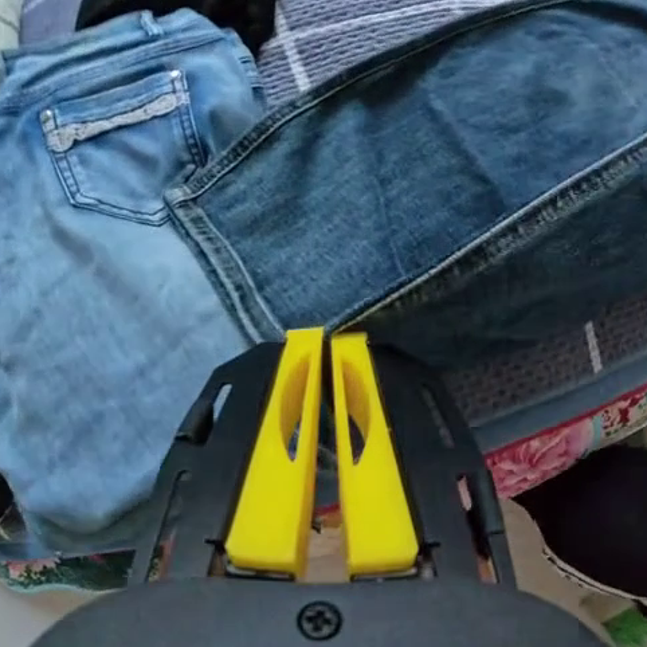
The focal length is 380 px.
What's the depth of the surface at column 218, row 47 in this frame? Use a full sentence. Looking through the camera, the surface at column 218, row 47 is about 31.2 cm away.
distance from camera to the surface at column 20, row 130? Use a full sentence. In this image, the depth of the surface at column 20, row 130 is roughly 26.1 cm.
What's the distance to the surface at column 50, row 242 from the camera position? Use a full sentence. The z-distance from the camera to the surface at column 50, row 242 is 25.1 cm.
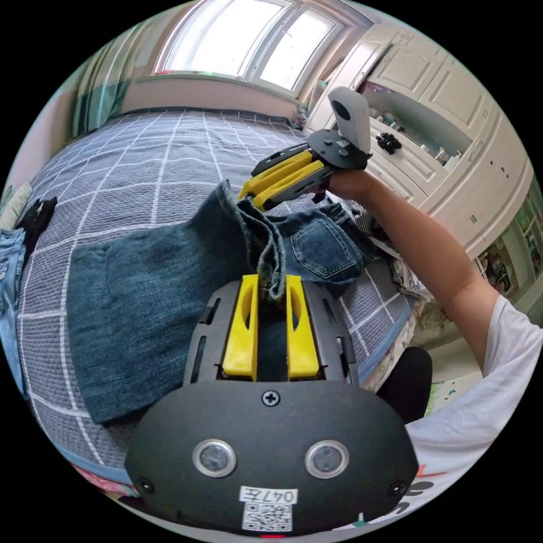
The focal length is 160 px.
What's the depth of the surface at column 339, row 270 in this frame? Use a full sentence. Looking through the camera, the surface at column 339, row 270 is about 35.6 cm away.
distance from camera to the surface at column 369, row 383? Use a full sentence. In this image, the depth of the surface at column 369, row 383 is roughly 28.1 cm.
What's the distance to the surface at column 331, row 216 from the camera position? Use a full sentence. The z-distance from the camera to the surface at column 331, row 216 is 46.6 cm.
